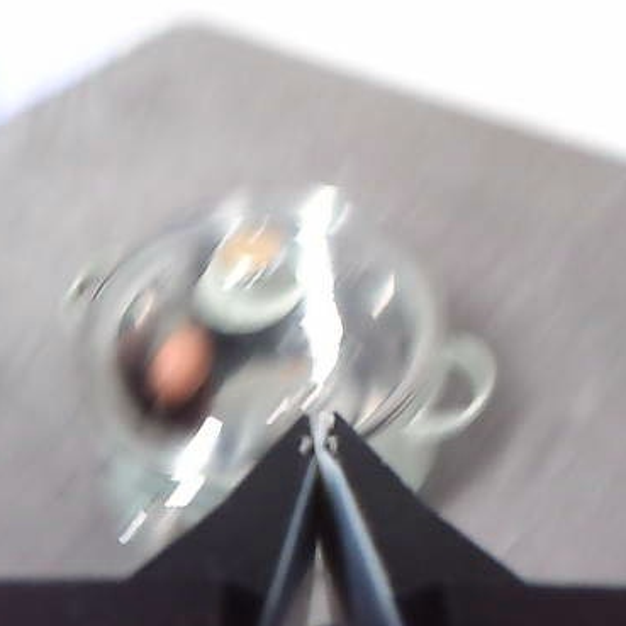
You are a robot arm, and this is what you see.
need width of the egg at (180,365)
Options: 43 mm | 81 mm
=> 43 mm
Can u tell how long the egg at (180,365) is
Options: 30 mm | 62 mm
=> 62 mm
